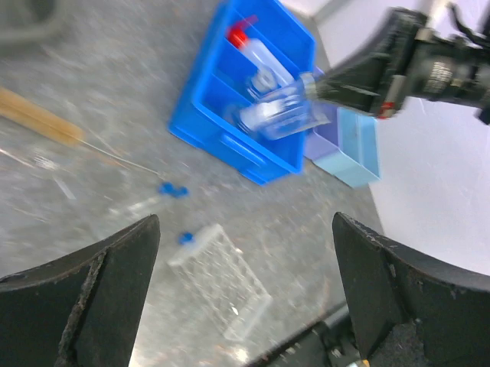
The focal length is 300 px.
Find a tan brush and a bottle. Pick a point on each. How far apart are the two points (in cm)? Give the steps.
Tan brush: pixel (16, 107), depth ≈ 30.0 cm
Bottle: pixel (272, 76), depth ≈ 47.3 cm
Difference across the image ≈ 28.8 cm
Depth difference = 47.3 − 30.0 = 17.3 cm
Straight-line distance = √(difference across the image² + depth difference²) = √(28.8² + 17.3²) = 33.6 cm
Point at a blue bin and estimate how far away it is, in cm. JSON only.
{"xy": [222, 70], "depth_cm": 52.5}
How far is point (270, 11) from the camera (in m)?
0.583
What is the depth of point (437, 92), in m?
0.301
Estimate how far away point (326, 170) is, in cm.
65.6
